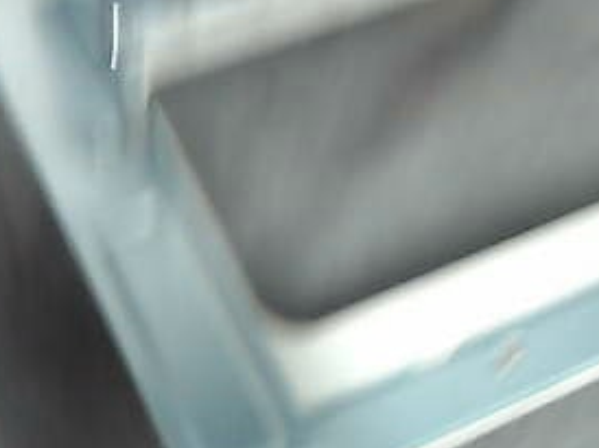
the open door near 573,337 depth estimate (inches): 9.8
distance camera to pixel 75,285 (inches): 11.4
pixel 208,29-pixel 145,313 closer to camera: pixel 145,313
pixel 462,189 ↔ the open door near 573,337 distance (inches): 3.2
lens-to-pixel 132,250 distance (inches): 9.9
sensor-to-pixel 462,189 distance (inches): 12.5
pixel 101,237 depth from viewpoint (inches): 9.9
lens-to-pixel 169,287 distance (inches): 9.7
